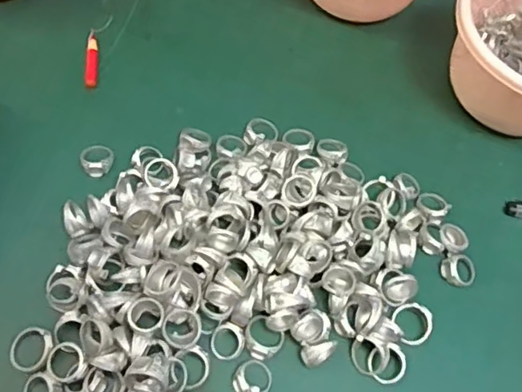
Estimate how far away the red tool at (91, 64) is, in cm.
47.9
